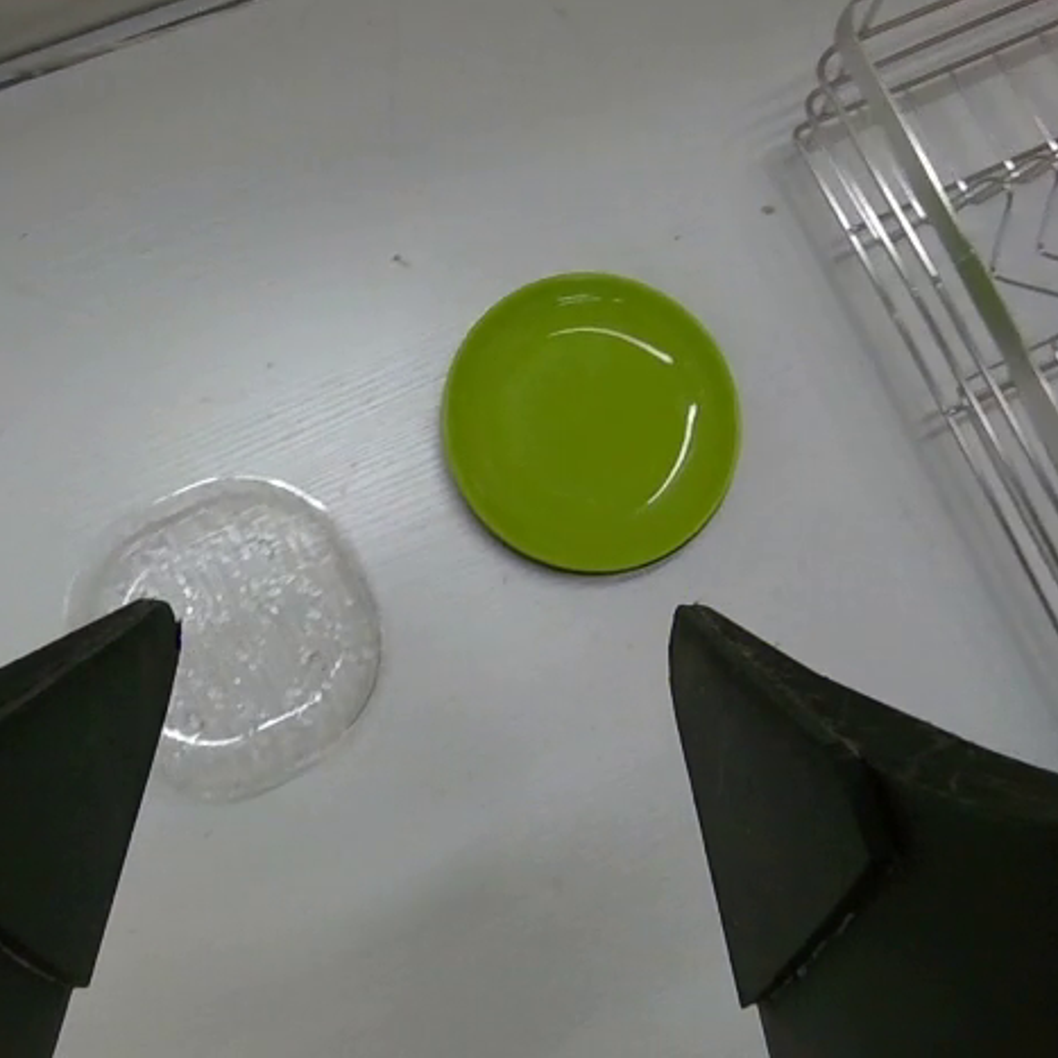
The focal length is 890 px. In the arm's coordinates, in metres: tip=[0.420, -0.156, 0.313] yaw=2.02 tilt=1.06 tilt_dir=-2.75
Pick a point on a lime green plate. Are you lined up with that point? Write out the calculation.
Lime green plate: pixel (590, 413)
Going straight down, the gripper lands at: (389, 658)
Offset right in the picture ≈ 0.101 m
Offset up in the picture ≈ 0.124 m
Picture right, in the arm's axes = (cos(yaw), sin(yaw)) = (cos(2.02), sin(2.02)) = (-0.434, 0.901)
Picture up, in the arm's axes = (-sin(yaw), cos(yaw)) = (-0.901, -0.434)
Move = offset right × picture right + offset up × picture up = 0.101 × (-0.434, 0.901) + 0.124 × (-0.901, -0.434) = (-0.156, 0.037) m
Target = tip + move = (0.420, -0.156) + (-0.156, 0.037) = (0.264, -0.119) m
Distance to move = √((-0.156)² + 0.037²) = 0.160 m
Lined up (within 0.02 m)? 0.160 ≥ 0.02, so no
